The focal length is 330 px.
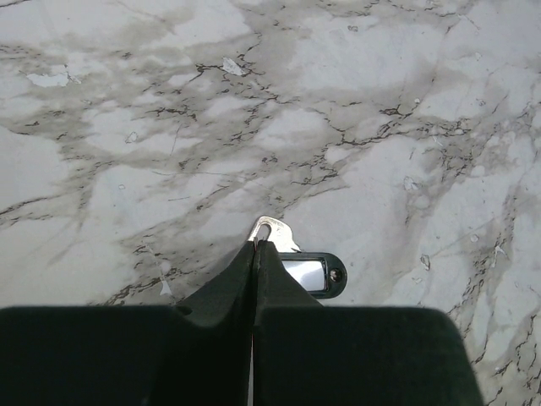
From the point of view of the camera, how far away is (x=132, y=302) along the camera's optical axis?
0.137 meters

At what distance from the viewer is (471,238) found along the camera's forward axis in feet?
0.654

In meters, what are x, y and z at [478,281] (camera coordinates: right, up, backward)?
(0.120, -0.043, -0.193)

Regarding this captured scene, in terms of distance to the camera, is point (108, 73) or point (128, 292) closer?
point (128, 292)

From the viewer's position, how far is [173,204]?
0.497 ft

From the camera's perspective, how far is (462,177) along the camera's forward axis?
21.0cm

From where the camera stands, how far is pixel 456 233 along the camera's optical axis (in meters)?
0.197

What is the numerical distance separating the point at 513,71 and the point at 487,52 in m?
0.027

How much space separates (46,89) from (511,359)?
27.9cm

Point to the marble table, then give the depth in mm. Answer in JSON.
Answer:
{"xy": [128, 127], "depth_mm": 154}

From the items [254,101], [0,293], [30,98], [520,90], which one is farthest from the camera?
[520,90]

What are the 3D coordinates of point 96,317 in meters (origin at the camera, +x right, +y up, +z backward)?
(-0.018, -0.011, -0.033)

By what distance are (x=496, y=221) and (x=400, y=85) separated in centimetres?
10.7

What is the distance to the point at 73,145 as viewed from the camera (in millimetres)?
145

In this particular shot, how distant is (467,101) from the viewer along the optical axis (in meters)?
0.229

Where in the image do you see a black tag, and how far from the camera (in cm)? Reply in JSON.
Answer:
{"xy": [314, 272], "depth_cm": 16.1}

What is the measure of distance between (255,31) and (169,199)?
0.111 meters

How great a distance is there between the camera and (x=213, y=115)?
0.553ft

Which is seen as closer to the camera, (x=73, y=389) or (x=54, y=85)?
(x=73, y=389)
